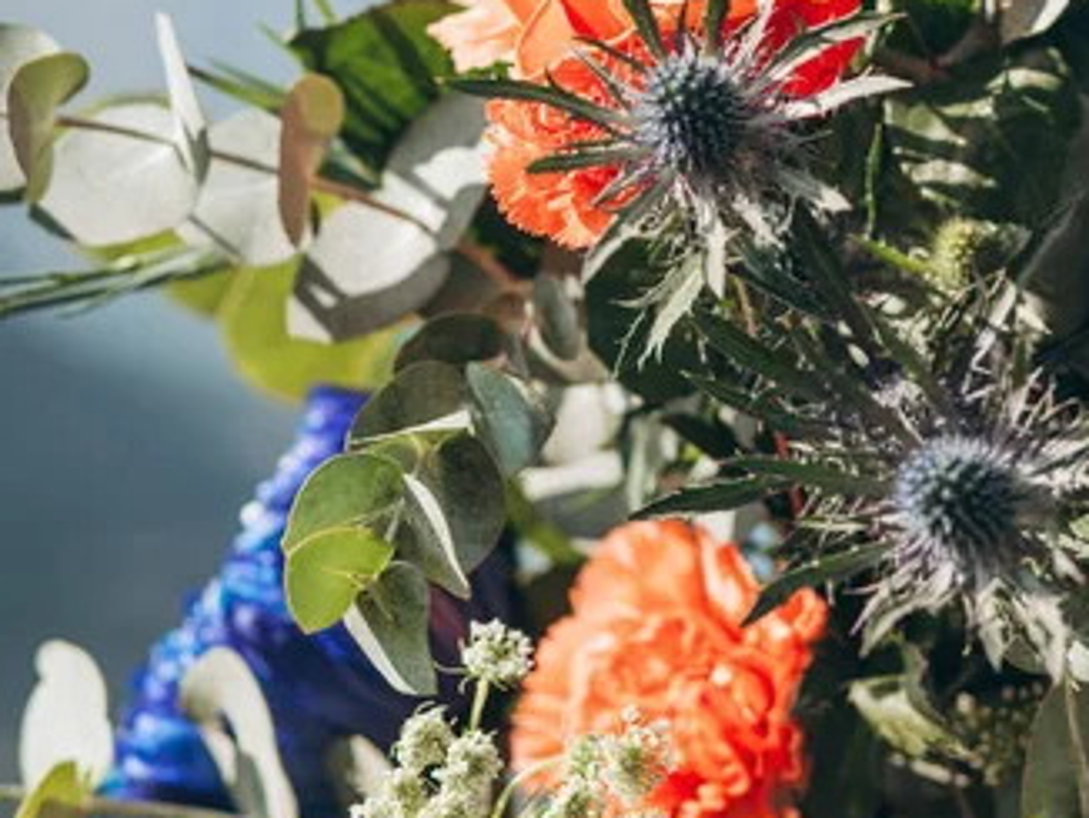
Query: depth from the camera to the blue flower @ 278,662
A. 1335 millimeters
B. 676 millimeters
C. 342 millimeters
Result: B
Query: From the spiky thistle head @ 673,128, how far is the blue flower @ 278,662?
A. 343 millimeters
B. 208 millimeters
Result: B
